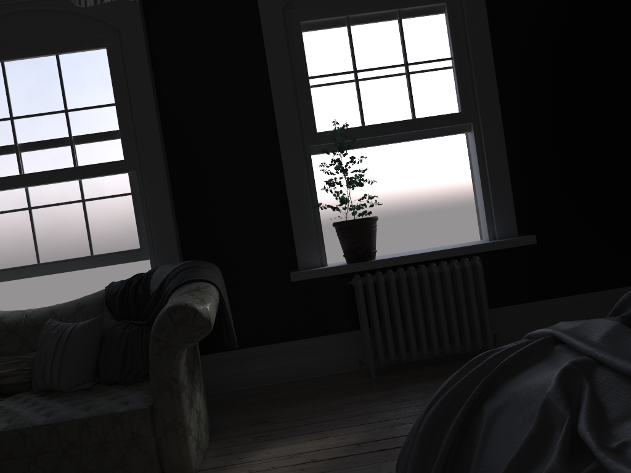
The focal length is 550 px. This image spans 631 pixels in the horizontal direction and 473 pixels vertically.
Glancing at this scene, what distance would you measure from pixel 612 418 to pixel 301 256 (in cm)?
317

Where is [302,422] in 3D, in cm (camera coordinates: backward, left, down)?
(-353, 9, 113)

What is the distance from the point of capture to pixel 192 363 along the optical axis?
10.4 feet

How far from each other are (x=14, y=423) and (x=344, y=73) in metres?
3.38

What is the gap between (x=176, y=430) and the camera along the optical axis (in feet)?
9.42

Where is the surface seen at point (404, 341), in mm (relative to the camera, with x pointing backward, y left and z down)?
(-4257, -694, 733)

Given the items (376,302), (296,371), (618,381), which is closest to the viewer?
(618,381)

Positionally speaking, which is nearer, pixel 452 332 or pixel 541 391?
pixel 541 391

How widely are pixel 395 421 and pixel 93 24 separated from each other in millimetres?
3762

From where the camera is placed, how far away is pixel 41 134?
4347mm

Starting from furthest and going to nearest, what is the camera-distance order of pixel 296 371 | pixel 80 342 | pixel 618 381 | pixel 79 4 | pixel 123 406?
pixel 296 371 > pixel 80 342 > pixel 123 406 > pixel 618 381 > pixel 79 4

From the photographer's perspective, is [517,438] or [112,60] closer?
[517,438]

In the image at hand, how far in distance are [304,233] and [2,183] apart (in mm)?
2423

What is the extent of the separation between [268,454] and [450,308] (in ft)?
6.25

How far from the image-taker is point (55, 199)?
14.5ft

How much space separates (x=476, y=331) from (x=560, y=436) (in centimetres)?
301

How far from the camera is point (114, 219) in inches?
175

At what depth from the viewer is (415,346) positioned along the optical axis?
4249 millimetres

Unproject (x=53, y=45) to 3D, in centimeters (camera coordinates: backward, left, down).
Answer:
(-432, 207, -159)

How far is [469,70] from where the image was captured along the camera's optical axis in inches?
178

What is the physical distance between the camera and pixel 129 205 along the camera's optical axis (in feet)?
14.6

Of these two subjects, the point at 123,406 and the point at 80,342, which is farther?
the point at 80,342

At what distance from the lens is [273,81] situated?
4.39 meters
